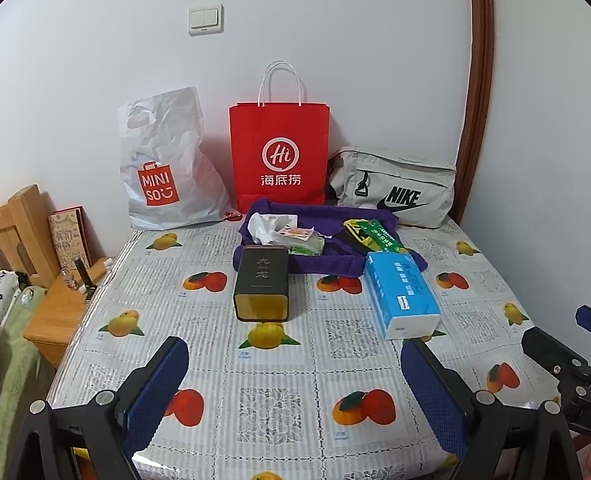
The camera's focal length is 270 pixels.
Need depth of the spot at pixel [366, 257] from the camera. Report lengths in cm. 48.9 cm
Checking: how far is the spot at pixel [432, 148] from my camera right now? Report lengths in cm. 77.3 cm
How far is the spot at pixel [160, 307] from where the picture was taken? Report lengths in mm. 422 mm
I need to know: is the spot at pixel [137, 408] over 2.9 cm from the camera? yes
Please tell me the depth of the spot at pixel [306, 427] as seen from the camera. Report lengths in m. 0.271 m
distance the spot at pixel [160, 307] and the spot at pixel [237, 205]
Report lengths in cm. 34.8 cm
